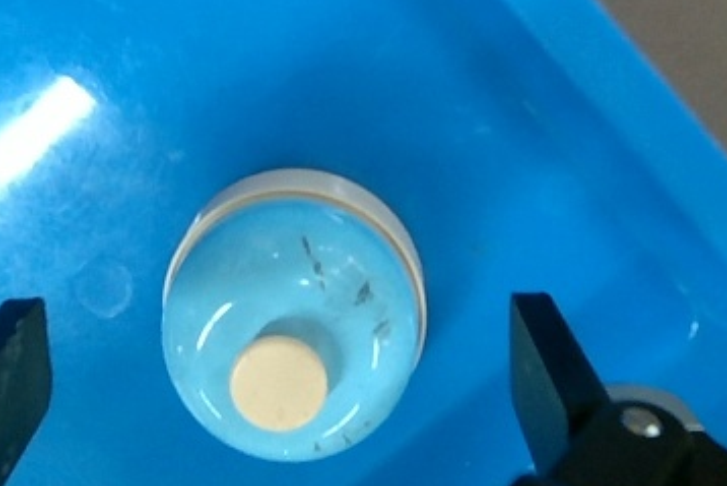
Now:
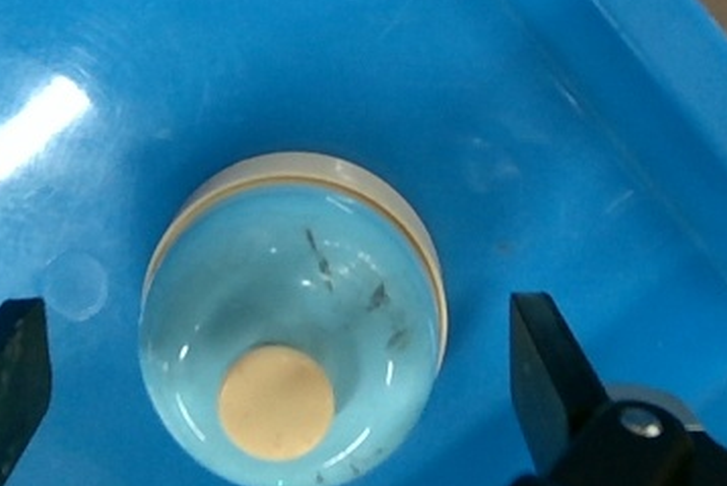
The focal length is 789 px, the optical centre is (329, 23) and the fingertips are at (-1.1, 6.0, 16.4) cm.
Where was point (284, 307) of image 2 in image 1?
[284, 303]
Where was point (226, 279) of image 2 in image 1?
[236, 280]
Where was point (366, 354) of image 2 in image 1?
[354, 342]
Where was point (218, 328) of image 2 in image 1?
[229, 321]
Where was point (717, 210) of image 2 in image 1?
[656, 215]
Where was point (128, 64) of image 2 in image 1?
[139, 82]
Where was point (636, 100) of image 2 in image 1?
[581, 121]
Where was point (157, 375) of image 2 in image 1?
[178, 362]
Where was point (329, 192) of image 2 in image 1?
[322, 204]
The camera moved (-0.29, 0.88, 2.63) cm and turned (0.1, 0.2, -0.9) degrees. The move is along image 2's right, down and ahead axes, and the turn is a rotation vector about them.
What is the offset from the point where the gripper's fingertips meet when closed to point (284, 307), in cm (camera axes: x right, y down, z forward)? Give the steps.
In image 1: (284, 303)
Lens distortion: small
Corrected for the turn = (284, 303) rotated by (-0.1, -0.2, 0.9) degrees = (277, 304)
Disparity in x = 277 - 284 = -7 px, too small to triangulate
Depth by eye ≈ 14.4 cm
Right of the camera = (x - centre x) × depth / focal length = (284 - 329) × 14.4 / 789 = -0.8 cm
Down from the camera = (y - centre y) × depth / focal length = (307 - 23) × 14.4 / 789 = 5.2 cm
From the fingertips = (right, down, depth) - fingertips = (-0.8, 5.2, 14.4) - (-1.1, 6.0, 16.4) = (0.3, -0.8, -2.0) cm
Between the fingers? yes
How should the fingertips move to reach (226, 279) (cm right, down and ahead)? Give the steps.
In image 1: (236, 280)
Lens distortion: small
Corrected for the turn = (236, 280) rotated by (-0.1, -0.2, 0.9) degrees = (229, 280)
Disparity in x = 229 - 226 = 3 px, too small to triangulate
Depth by eye ≈ 14.6 cm
Right of the camera = (x - centre x) × depth / focal length = (226 - 329) × 14.6 / 789 = -1.9 cm
Down from the camera = (y - centre y) × depth / focal length = (279 - 23) × 14.6 / 789 = 4.7 cm
From the fingertips = (right, down, depth) - fingertips = (-1.9, 4.7, 14.6) - (-1.1, 6.0, 16.4) = (-0.8, -1.3, -1.8) cm
Between the fingers? maybe
